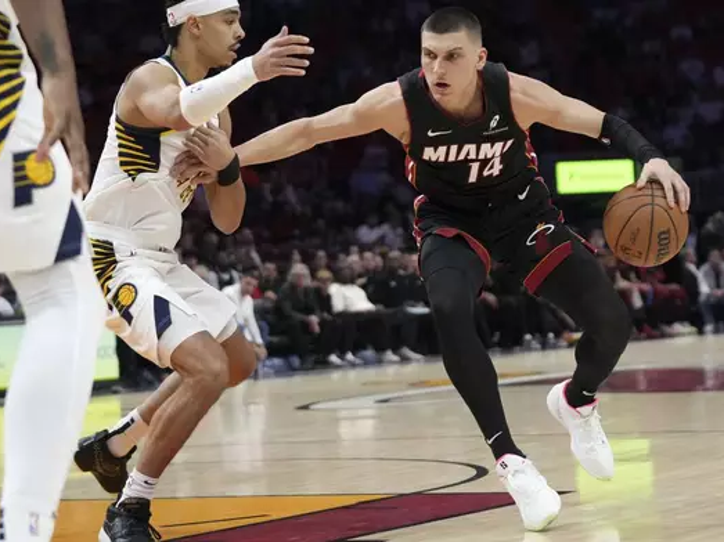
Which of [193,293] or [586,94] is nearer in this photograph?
[193,293]

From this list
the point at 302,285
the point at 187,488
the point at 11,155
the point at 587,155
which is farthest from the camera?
the point at 587,155

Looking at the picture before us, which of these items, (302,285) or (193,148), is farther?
(302,285)

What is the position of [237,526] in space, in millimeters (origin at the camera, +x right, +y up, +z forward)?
(-454, -930, 5390)

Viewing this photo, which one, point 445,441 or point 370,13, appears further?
point 370,13

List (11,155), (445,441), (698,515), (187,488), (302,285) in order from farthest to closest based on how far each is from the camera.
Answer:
(302,285) → (445,441) → (187,488) → (698,515) → (11,155)

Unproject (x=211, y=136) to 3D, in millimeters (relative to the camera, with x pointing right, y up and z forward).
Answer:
(-545, 487, 5344)

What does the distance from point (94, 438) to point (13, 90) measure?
280 cm

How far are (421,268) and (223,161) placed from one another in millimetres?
1006

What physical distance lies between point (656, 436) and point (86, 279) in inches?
206

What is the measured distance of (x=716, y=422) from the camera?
8525 mm

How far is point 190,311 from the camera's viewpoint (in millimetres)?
5278

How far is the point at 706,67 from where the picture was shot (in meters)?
28.7

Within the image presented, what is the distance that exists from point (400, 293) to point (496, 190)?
13652mm

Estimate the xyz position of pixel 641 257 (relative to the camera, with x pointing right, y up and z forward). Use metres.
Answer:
(1.13, 0.05, 5.96)

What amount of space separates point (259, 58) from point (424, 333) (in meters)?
15.3

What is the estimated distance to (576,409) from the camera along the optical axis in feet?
20.2

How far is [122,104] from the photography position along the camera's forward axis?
18.1 ft

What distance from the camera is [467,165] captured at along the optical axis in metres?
5.88

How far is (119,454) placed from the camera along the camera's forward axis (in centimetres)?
584

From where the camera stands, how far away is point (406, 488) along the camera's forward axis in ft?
20.5

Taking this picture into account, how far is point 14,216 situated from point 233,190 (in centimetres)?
248

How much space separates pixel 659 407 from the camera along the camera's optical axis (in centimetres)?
985
